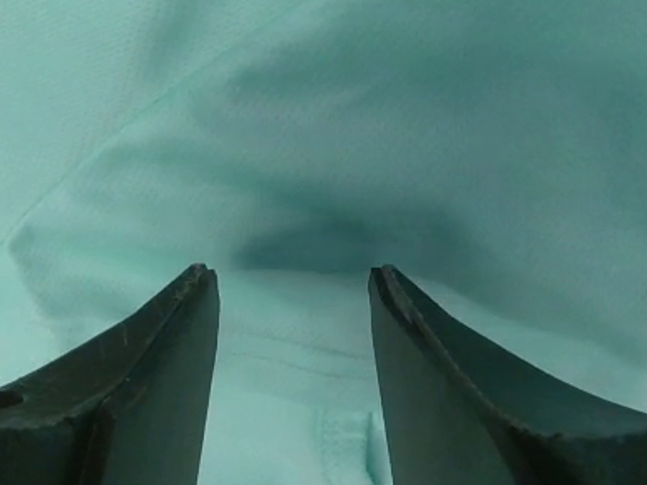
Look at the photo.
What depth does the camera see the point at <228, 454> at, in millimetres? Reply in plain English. The camera sees the point at <228, 454> at a depth of 211 mm.
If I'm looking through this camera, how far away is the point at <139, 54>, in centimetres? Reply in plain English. In this image, the depth of the point at <139, 54> is roughly 14.4 cm.
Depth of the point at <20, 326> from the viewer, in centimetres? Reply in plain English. Seen from the camera, the point at <20, 326> lies at a depth of 19.5 cm.
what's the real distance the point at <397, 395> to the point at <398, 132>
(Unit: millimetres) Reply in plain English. The actual distance between the point at <397, 395> and the point at <398, 132> is close to 56 mm.
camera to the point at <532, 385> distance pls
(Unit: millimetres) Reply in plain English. The point at <532, 385> sits 82 mm from the camera.
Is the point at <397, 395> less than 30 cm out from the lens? yes
